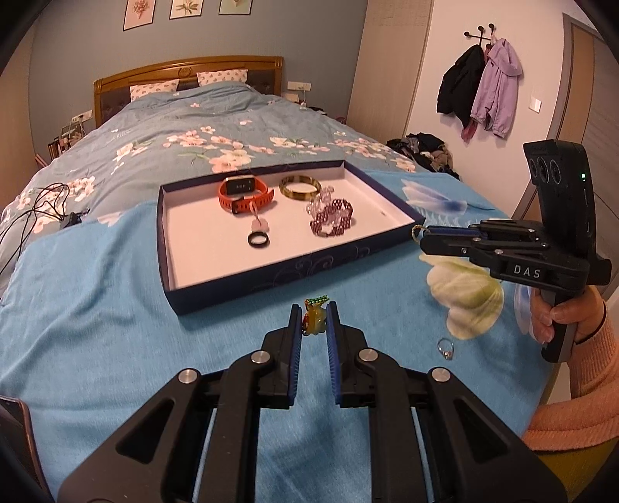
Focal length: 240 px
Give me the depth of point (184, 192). Roughly 28.1 cm
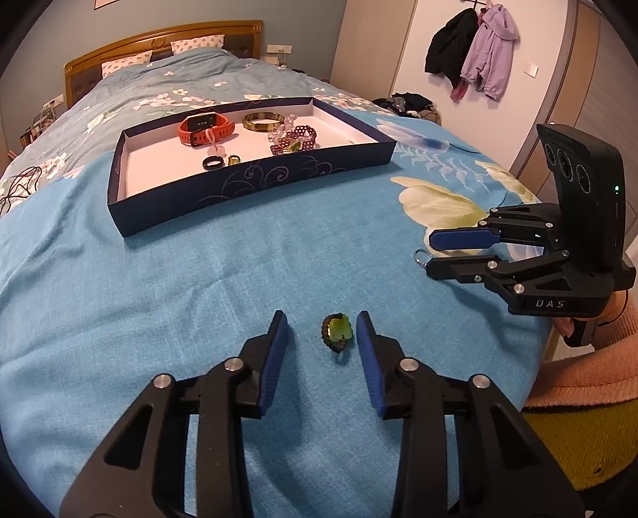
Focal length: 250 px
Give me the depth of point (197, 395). Roughly 6.5 cm
